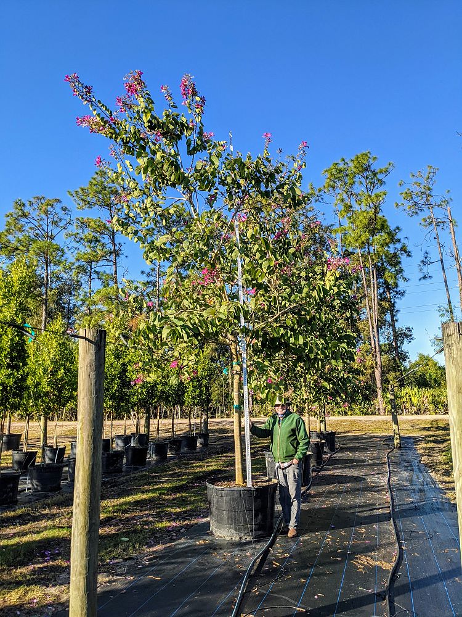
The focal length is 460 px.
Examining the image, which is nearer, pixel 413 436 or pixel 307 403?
pixel 307 403

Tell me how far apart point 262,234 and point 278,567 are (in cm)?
369

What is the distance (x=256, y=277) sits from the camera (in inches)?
211

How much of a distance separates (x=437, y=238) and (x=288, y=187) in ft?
83.7

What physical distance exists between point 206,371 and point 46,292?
40.4ft

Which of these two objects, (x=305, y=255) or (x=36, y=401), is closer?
(x=305, y=255)

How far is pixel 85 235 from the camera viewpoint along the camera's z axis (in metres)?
25.6

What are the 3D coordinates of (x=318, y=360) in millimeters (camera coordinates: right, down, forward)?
(1093, 653, 5777)

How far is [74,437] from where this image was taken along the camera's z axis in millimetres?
20234

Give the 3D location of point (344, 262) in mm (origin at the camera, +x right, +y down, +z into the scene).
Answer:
(1618, -653, 6559)

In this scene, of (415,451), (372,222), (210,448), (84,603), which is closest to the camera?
(84,603)

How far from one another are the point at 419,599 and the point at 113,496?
6347mm

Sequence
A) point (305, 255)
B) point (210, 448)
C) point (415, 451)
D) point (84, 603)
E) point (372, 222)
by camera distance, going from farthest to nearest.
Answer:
point (372, 222) > point (210, 448) > point (415, 451) > point (305, 255) > point (84, 603)

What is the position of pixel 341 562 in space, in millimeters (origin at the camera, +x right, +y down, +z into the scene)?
(1138, 2608, 4738)

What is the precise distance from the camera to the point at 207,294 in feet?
19.3

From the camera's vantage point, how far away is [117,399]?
14094 mm

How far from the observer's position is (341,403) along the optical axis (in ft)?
44.1

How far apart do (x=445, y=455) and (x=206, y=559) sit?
408 inches

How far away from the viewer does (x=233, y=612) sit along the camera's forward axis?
356 cm

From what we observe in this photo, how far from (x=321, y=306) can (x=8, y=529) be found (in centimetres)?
558

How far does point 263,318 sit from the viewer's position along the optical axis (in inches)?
235

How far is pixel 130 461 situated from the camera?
1324cm

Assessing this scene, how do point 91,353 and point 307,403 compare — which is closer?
point 91,353
